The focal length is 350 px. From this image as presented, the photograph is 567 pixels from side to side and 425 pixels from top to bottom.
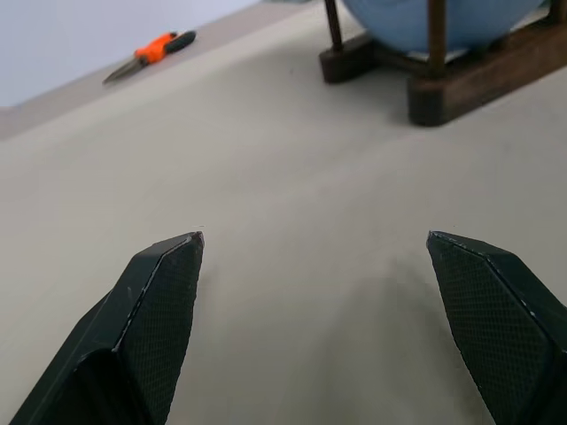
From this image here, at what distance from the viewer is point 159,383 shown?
0.068 metres

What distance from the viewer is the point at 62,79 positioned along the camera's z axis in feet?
1.728

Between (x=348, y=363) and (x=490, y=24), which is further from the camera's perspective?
(x=490, y=24)

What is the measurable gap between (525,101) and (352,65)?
10.6 centimetres

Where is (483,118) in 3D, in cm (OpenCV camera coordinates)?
(9.2, -4.5, 16.1)

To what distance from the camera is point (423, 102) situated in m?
0.159

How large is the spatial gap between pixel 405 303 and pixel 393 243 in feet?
0.079

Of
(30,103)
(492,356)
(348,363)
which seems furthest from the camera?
(30,103)

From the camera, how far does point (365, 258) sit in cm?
11.7

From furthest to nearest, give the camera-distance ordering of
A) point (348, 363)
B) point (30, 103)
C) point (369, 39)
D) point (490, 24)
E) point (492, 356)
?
point (30, 103), point (369, 39), point (490, 24), point (348, 363), point (492, 356)

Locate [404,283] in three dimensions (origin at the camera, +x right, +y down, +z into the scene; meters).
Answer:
(0.036, 0.021, 0.105)

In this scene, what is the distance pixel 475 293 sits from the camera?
77mm

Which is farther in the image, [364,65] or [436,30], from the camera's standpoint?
[364,65]

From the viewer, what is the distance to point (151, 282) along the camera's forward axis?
0.068m

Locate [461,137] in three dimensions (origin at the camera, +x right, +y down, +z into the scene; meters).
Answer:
(0.078, -0.034, 0.154)

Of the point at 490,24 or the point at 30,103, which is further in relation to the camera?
the point at 30,103

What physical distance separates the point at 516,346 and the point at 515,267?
16mm

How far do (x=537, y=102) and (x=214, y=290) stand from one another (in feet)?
0.537

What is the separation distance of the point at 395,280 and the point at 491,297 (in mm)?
37

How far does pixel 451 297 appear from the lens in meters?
0.089

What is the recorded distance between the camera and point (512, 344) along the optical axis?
0.065 metres

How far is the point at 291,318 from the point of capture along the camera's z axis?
0.346ft

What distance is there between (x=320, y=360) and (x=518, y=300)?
0.165 feet
